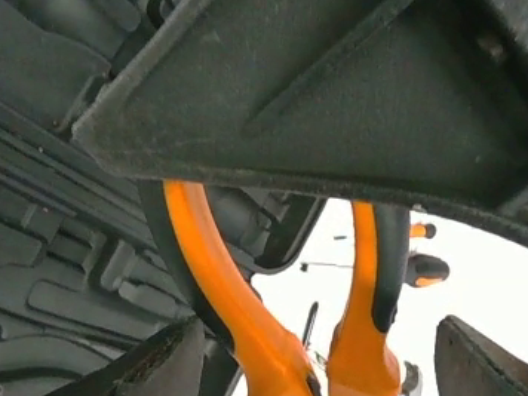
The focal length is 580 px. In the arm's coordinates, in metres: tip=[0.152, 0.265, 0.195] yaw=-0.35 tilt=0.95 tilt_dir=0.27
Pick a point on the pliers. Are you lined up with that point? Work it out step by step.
Pliers: pixel (362, 368)
Where the gripper would land if lowered straight down: (317, 325)
Offset right in the picture ≈ -0.003 m
Offset up in the picture ≈ -0.004 m
Picture right, in the arm's axes = (cos(yaw), sin(yaw)) = (cos(-0.35), sin(-0.35)) = (0.939, -0.343)
Picture up, in the arm's axes = (-sin(yaw), cos(yaw)) = (0.343, 0.939)
Move = offset right × picture right + offset up × picture up = -0.003 × (0.939, -0.343) + (-0.004) × (0.343, 0.939) = (-0.004, -0.003) m
New position = tip + move = (0.152, 0.265) + (-0.004, -0.003) = (0.148, 0.262) m
Length of the move = √((-0.004)² + (-0.003)²) = 0.005 m
Lined up (within 0.02 m)? 0.005 < 0.02, so yes
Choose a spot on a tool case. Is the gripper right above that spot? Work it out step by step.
Tool case: pixel (3, 269)
Where the gripper would land if lowered straight down: (317, 325)
Offset right in the picture ≈ -0.013 m
Offset up in the picture ≈ -0.032 m (as if seen from straight overhead; perspective puts the point's pixel above the landing spot)
Picture right, in the arm's axes = (cos(yaw), sin(yaw)) = (cos(-0.35), sin(-0.35)) = (0.939, -0.343)
Picture up, in the arm's axes = (-sin(yaw), cos(yaw)) = (0.343, 0.939)
Move = offset right × picture right + offset up × picture up = -0.013 × (0.939, -0.343) + (-0.032) × (0.343, 0.939) = (-0.023, -0.026) m
New position = tip + move = (0.152, 0.265) + (-0.023, -0.026) = (0.129, 0.239) m
Length of the move = √((-0.023)² + (-0.026)²) = 0.035 m
Lined up (within 0.02 m)? 0.035 ≥ 0.02, so no
